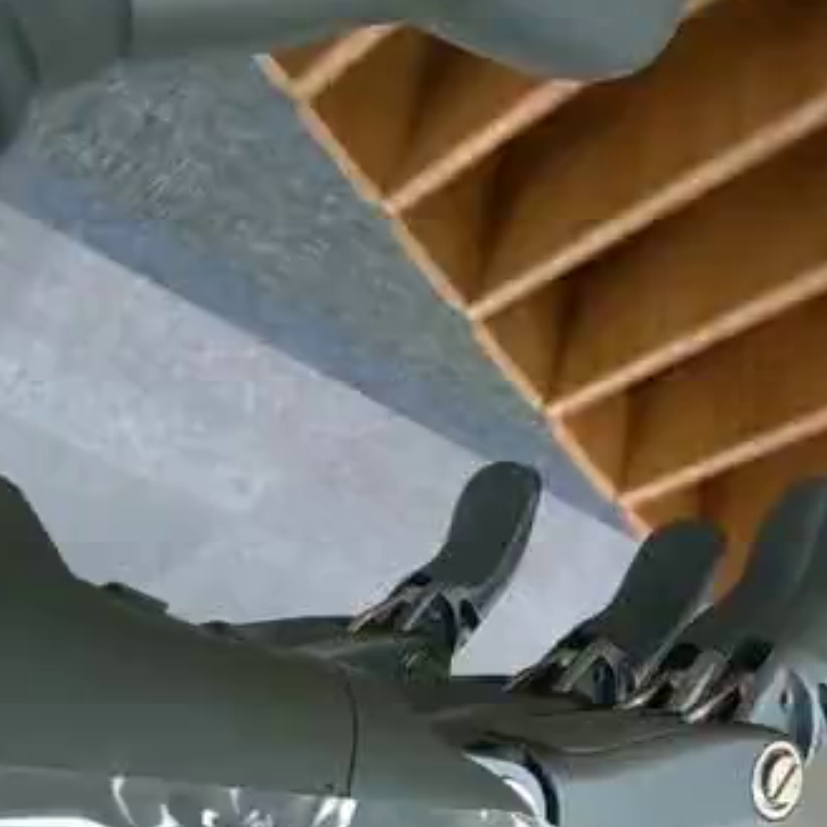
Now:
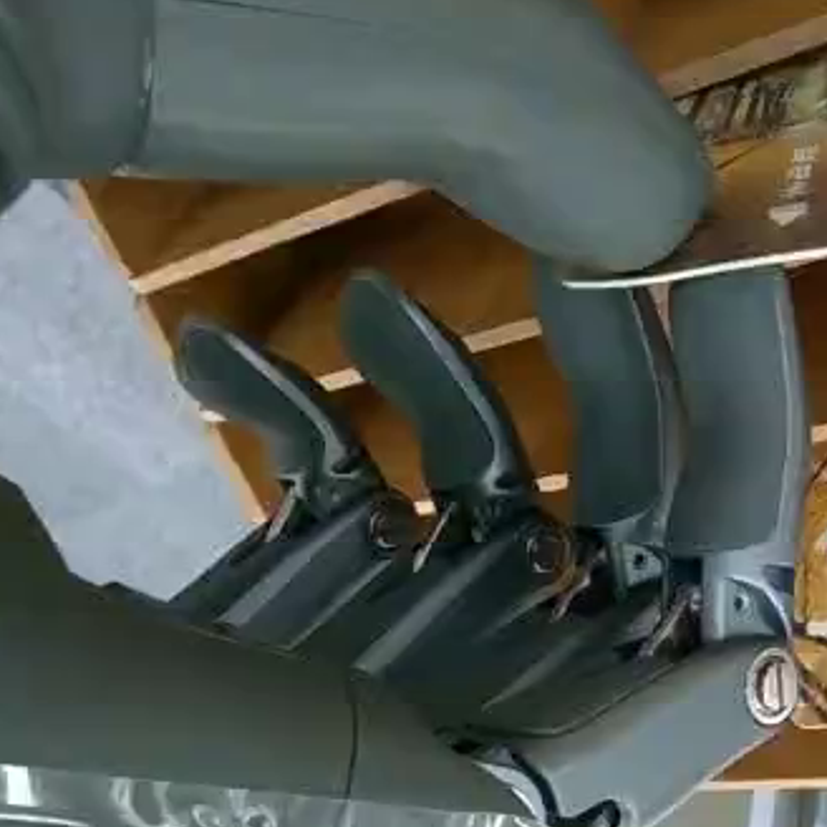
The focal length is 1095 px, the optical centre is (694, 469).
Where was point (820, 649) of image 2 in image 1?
out of view
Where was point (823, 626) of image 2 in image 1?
out of view
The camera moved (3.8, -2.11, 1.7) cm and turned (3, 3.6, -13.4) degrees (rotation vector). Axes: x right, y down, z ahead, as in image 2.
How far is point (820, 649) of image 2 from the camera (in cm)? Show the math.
Match in image 1: out of view, so can't triangulate
Depth ≈ 16.3 cm
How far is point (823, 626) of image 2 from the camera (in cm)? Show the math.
Match in image 1: out of view, so can't triangulate
Depth ≈ 16.4 cm
